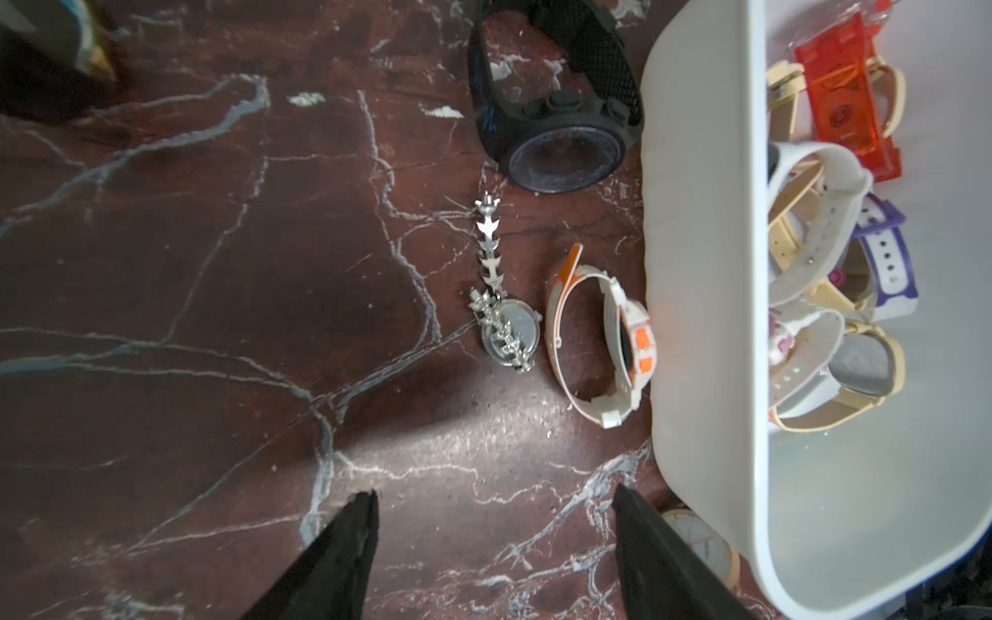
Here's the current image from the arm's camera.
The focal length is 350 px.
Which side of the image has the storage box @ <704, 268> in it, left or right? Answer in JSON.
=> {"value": "right"}
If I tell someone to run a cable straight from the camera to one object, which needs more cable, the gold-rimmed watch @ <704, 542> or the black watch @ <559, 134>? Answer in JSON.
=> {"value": "the gold-rimmed watch"}
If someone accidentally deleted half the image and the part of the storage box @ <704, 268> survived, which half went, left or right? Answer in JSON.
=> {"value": "left"}
